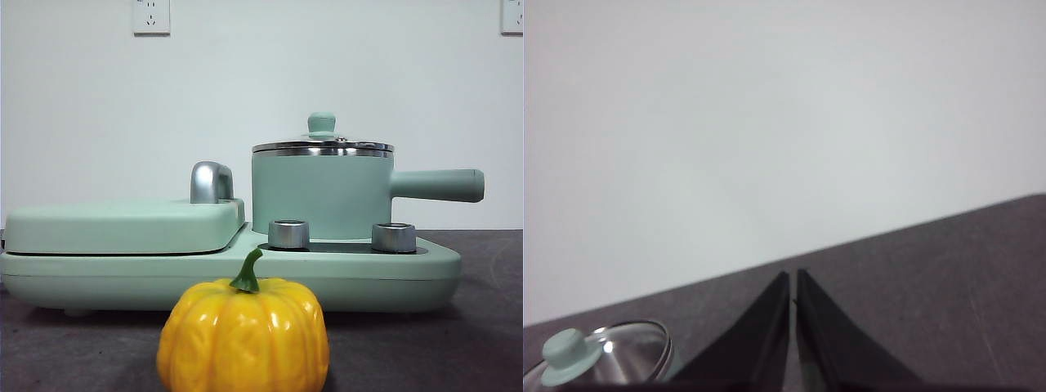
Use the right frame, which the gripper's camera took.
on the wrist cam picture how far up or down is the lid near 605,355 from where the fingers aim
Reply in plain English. 0.187 m down in the tool frame.
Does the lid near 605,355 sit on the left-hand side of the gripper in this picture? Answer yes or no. Yes
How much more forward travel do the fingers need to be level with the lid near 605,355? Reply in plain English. I'd say 0.158 m.
